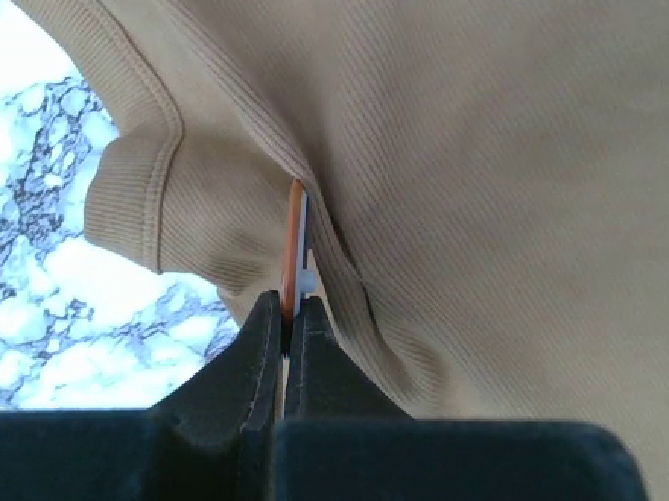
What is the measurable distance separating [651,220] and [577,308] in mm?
31

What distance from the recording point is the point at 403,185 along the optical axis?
0.519 feet

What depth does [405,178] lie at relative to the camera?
6.20 inches

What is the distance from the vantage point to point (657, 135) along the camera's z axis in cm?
14.7

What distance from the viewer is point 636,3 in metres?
0.14

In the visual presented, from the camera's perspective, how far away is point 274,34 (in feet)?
0.51

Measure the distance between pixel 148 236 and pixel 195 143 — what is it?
0.103 feet

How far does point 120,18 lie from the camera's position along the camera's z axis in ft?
0.59

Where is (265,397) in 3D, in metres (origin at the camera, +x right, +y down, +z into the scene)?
(-0.010, 0.021, 0.085)

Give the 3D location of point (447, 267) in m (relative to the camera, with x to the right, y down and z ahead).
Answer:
(0.031, 0.005, 0.166)

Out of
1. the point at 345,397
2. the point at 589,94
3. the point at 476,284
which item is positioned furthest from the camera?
the point at 476,284

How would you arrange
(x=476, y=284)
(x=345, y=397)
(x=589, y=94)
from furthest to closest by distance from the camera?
(x=476, y=284) → (x=589, y=94) → (x=345, y=397)

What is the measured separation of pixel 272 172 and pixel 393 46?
50 millimetres

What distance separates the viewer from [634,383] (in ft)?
0.58

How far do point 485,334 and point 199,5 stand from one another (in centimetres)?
11.9

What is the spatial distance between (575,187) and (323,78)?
7.2 cm

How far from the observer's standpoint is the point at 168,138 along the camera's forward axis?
0.18 m

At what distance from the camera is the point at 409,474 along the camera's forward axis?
0.107 ft

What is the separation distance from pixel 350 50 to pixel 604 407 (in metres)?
0.13

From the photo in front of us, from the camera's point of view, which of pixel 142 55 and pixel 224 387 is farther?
pixel 142 55

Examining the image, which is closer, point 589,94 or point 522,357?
point 589,94

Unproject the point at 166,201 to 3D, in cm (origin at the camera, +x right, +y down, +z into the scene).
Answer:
(-4.9, -1.4, 17.1)

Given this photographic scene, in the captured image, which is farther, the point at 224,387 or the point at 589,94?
the point at 589,94
